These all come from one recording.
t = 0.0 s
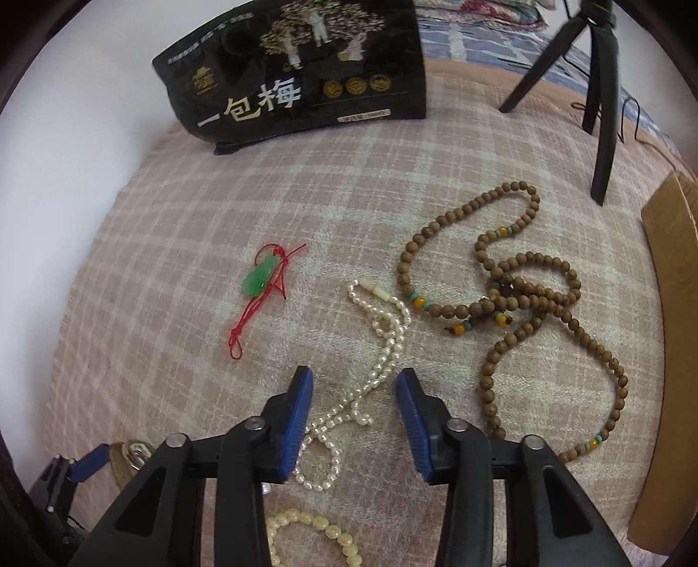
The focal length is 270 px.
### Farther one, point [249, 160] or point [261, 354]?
Point [249, 160]

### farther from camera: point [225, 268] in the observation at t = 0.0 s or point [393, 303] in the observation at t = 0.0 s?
Point [225, 268] in the observation at t = 0.0 s

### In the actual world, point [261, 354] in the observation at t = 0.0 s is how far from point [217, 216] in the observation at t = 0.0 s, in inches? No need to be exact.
5 inches

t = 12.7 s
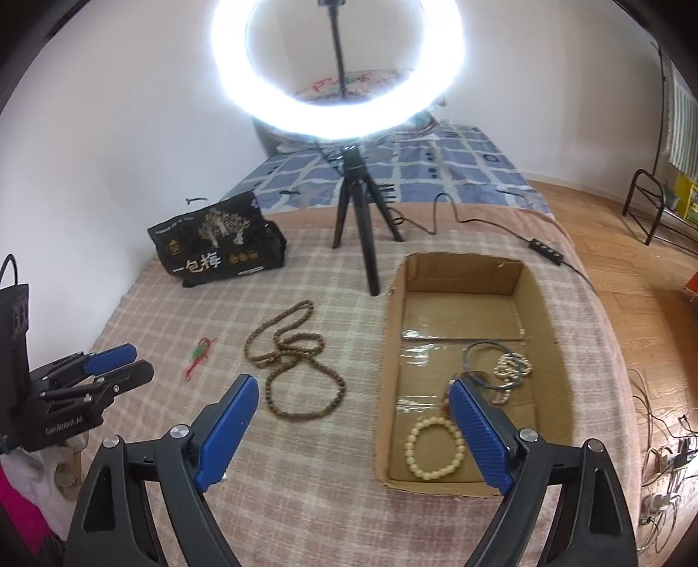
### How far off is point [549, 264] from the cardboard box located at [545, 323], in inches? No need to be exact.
8 inches

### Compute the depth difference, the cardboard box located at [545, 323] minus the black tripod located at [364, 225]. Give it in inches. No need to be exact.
-5 inches

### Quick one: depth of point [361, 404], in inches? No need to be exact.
11 inches

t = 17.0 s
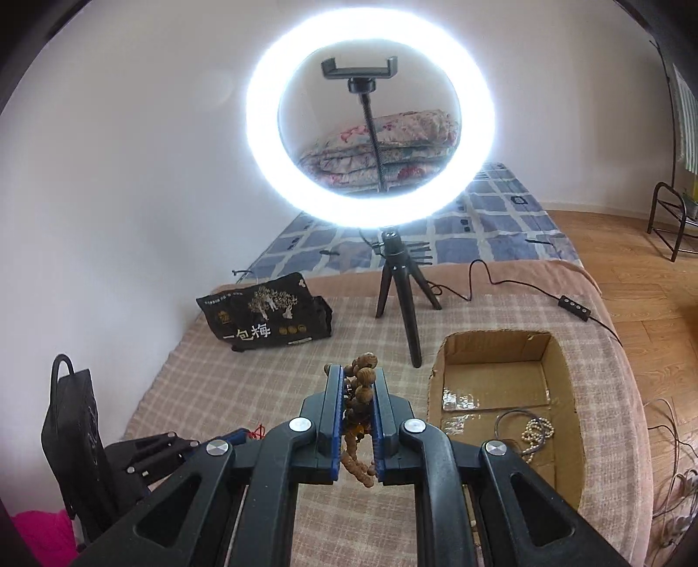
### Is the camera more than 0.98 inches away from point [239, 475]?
Yes

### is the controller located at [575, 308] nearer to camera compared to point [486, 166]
Yes

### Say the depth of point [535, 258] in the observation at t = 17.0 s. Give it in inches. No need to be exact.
21 inches

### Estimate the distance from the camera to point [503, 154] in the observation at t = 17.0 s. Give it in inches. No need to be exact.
47 inches

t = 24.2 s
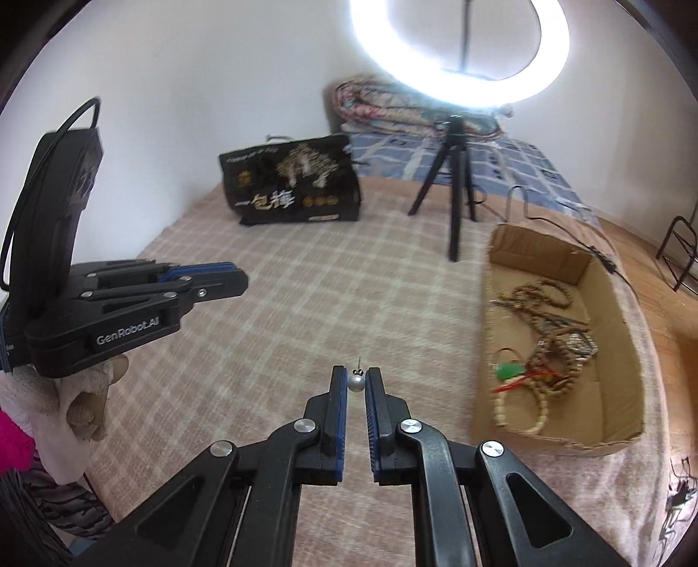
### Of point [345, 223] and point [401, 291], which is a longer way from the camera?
Point [345, 223]

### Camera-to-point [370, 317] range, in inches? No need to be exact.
11 inches

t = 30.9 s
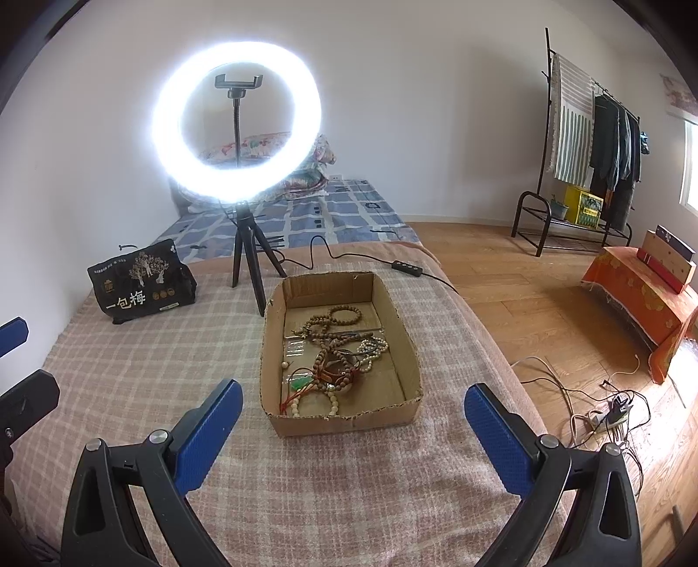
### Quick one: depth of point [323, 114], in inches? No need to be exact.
53 inches

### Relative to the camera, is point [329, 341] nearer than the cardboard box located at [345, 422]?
No

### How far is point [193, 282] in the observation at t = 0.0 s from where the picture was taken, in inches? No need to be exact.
7 inches

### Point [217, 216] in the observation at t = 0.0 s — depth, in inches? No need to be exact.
8 inches

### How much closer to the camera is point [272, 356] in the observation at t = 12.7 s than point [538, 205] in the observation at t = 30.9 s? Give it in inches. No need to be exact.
50 inches

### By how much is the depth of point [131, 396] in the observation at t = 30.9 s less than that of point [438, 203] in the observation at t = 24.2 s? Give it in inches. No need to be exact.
7 inches

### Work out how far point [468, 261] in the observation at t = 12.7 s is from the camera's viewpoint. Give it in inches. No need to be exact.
12 inches

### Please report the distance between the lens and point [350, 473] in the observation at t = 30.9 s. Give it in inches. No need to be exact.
10 inches

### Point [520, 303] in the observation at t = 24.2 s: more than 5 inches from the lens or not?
Yes

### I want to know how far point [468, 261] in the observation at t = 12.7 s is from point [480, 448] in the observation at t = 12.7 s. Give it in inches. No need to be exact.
11 inches

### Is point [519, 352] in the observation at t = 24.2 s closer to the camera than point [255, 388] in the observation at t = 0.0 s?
No

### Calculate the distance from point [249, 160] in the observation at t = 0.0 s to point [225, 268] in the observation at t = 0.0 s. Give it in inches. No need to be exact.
5 inches

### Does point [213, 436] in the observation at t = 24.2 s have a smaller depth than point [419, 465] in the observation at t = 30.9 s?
Yes

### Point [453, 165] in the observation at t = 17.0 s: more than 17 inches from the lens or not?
No

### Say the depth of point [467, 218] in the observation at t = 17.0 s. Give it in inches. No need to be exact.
30 inches

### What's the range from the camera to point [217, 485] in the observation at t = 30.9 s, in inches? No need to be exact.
9 inches

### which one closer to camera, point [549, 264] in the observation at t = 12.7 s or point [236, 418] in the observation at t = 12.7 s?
Point [236, 418] in the observation at t = 12.7 s

